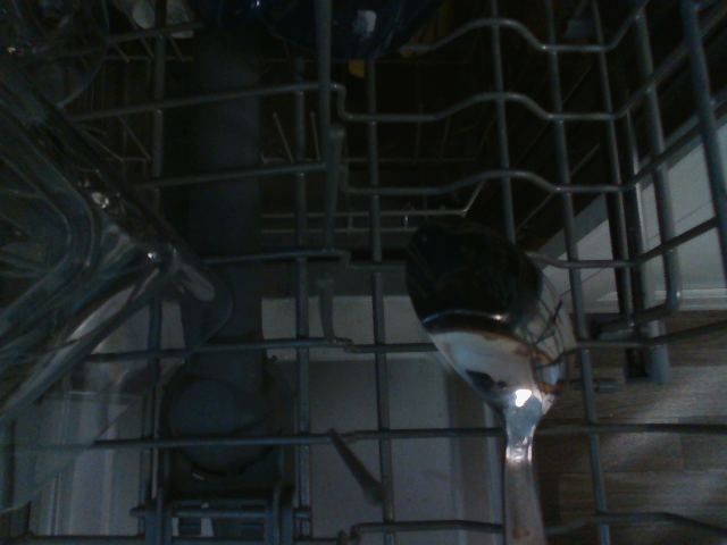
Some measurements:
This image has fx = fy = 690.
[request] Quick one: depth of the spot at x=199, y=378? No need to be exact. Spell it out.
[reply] nine inches
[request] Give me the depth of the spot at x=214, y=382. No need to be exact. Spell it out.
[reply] nine inches
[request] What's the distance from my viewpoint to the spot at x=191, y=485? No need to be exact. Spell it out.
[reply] nine inches
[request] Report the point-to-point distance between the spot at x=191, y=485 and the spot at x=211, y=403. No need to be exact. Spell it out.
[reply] one inch
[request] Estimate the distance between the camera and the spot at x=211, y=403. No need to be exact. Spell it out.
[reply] nine inches
